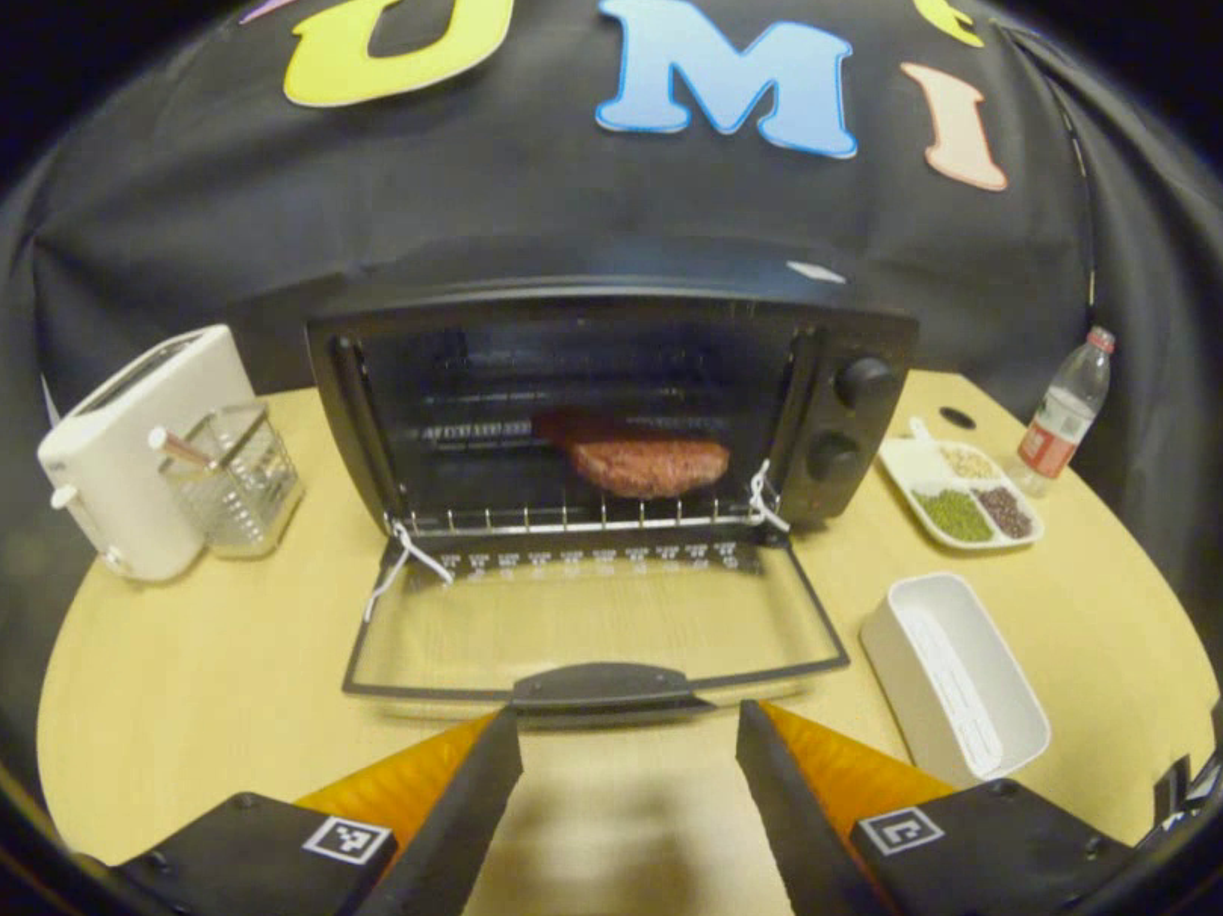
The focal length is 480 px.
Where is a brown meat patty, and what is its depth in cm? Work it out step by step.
Position in the image: (637, 461)
Edge pixels: (553, 443), (719, 480)
Size in the image = sqrt((719 - 553)^2 + (480 - 443)^2) = 170 px
Real size ≈ 11.3 cm
Distance = focal length * real size / size in the image = 480 * 11.3 / 170 = 31.9 cm
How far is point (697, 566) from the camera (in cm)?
34.6
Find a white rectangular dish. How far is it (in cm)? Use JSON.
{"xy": [972, 721], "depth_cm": 21.9}
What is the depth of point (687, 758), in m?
0.23
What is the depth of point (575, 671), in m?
0.24
